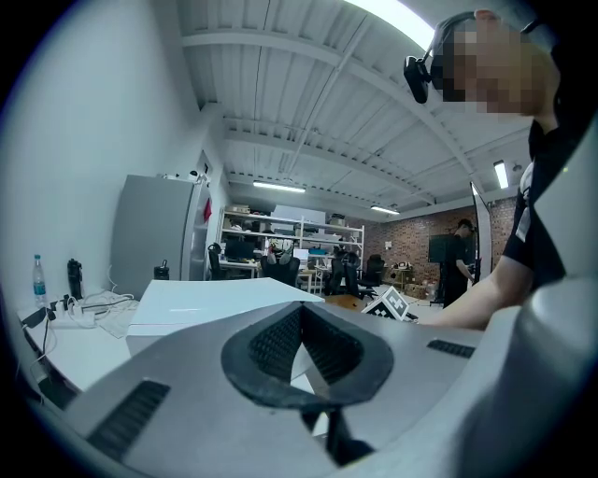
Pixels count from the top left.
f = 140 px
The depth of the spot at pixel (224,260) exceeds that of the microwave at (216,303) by 2.44 m.
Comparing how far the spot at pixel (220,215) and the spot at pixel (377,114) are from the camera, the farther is the spot at pixel (220,215).
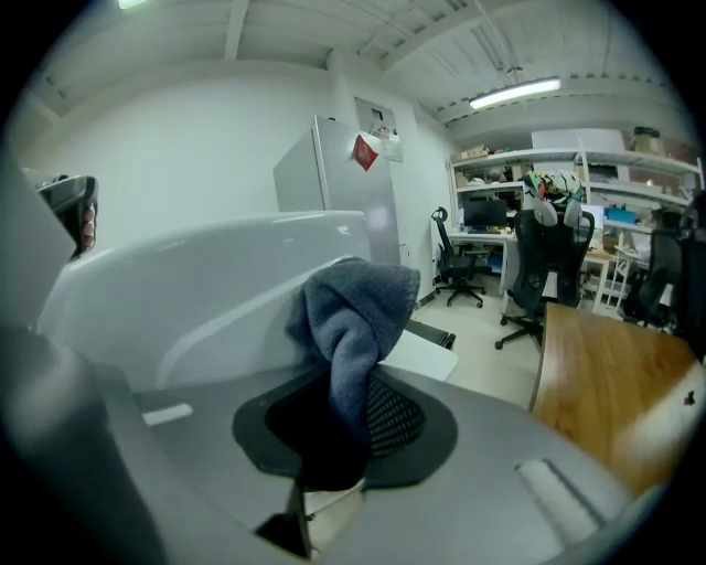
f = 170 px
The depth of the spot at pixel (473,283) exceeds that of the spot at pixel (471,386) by 1.35 m.
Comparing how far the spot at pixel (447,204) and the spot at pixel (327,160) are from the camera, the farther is the spot at pixel (447,204).
